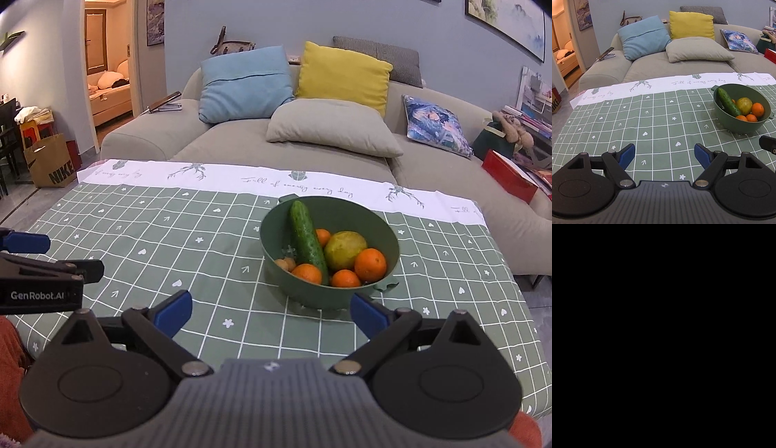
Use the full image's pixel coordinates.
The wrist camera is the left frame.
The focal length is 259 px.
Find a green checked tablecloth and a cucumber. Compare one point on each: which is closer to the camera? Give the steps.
Green checked tablecloth: pixel (193, 255), depth ≈ 41.7 cm
Cucumber: pixel (307, 237), depth ≈ 37.2 cm
Compare the depths: 37.2 < 41.7
Answer: cucumber
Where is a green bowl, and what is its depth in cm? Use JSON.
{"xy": [387, 237], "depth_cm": 36.3}
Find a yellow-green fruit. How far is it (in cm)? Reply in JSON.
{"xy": [345, 250], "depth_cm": 36.2}
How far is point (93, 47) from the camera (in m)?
2.949
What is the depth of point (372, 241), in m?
0.388
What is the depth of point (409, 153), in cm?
84.6
